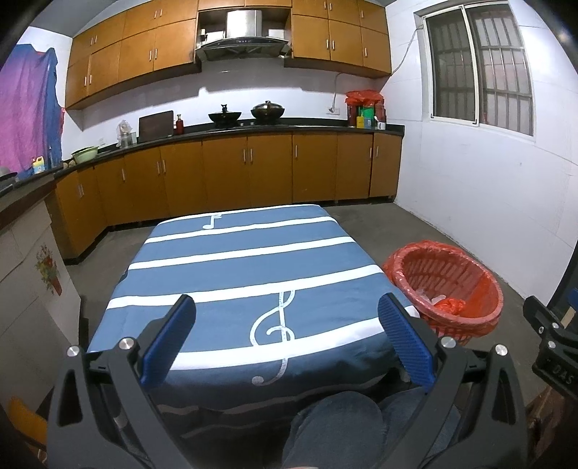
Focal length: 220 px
distance camera to the spot at 185,156 (m)	1.62
depth of the spot at 165,88 (m)	1.69
depth to the spot at 194,187 (m)	1.75
larger camera distance the spot at 340,145 or the spot at 193,403	spot at 340,145
the spot at 374,91 camera depth (m)	2.03
line length the spot at 340,145 to the spot at 165,88 (m)	1.92
the spot at 214,184 depth estimate (m)	1.79
est. distance the spot at 185,156 to the spot at 374,91 (m)	2.15
